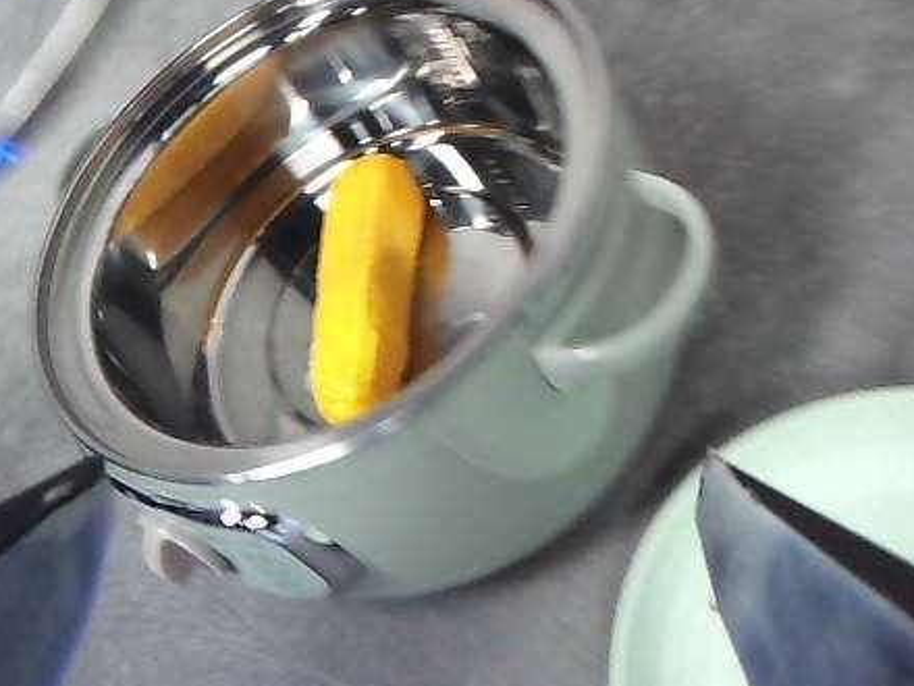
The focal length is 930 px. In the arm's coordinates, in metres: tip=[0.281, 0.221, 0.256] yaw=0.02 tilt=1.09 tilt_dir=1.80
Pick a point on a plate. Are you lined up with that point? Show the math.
Plate: pixel (892, 510)
Spot straight below the gripper: below the image
Offset right in the image ≈ 0.094 m
Offset up in the image ≈ 0.086 m
Image right, in the arm's axes = (cos(yaw), sin(yaw)) = (cos(0.02), sin(0.02)) = (1.000, 0.020)
Image up, in the arm's axes = (-sin(yaw), cos(yaw)) = (-0.020, 1.000)
Move = offset right × image right + offset up × image up = 0.094 × (1.000, 0.020) + 0.086 × (-0.020, 1.000) = (0.092, 0.088) m
Goal = tip + move = (0.281, 0.221) + (0.092, 0.088) = (0.373, 0.309) m
Distance to move = √(0.092² + 0.088²) = 0.127 m
Lined up (within 0.02 m)? 0.127 ≥ 0.02, so no
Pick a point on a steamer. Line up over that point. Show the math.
Steamer: pixel (347, 302)
Spot straight below the gripper: below the image
Offset right in the image ≈ -0.083 m
Offset up in the image ≈ 0.168 m
Image right, in the arm's axes = (cos(yaw), sin(yaw)) = (cos(0.02), sin(0.02)) = (1.000, 0.020)
Image up, in the arm's axes = (-sin(yaw), cos(yaw)) = (-0.020, 1.000)
Move = offset right × image right + offset up × image up = -0.083 × (1.000, 0.020) + 0.168 × (-0.020, 1.000) = (-0.086, 0.166) m
Goal = tip + move = (0.281, 0.221) + (-0.086, 0.166) = (0.195, 0.387) m
Distance to move = √((-0.086)² + 0.166²) = 0.187 m
Lined up before moving (within 0.02 m)? 0.187 ≥ 0.02, so no
